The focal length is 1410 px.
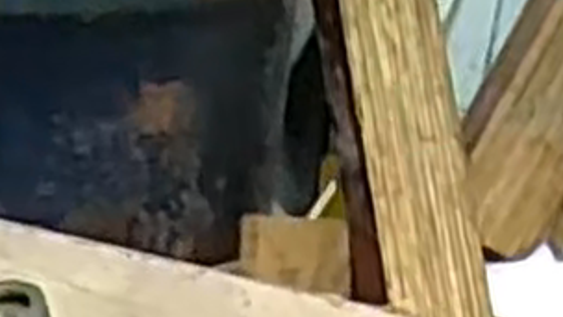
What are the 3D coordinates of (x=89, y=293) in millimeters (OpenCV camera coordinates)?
(-149, 105, 1084)

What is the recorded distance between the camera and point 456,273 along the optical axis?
1180mm

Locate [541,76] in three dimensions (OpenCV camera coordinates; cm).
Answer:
(23.3, -7.2, 127.4)

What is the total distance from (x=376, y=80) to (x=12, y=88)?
32.8 cm

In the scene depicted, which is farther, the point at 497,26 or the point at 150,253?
the point at 497,26

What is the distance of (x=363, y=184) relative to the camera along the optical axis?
3.924 feet

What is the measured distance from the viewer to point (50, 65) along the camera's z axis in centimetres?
104.8

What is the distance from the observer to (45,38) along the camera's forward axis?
1036 mm

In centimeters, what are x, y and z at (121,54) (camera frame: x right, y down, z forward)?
(-12.1, -7.8, 106.6)

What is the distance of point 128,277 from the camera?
42.87 inches

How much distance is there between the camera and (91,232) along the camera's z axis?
1.119 meters

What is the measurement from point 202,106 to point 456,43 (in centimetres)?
33.2

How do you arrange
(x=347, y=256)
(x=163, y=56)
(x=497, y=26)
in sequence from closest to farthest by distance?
(x=163, y=56)
(x=347, y=256)
(x=497, y=26)

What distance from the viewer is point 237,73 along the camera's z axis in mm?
1164

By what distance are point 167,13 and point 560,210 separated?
1.477 ft

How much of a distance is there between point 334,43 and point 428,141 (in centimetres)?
11.8

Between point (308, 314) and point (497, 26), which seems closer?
point (308, 314)

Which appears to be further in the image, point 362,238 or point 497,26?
point 497,26

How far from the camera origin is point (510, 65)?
128.8cm

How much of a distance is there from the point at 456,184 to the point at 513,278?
178 mm

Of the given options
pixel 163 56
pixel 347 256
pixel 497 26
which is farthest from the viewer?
pixel 497 26

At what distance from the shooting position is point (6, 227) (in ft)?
3.553

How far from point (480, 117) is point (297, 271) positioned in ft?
0.870
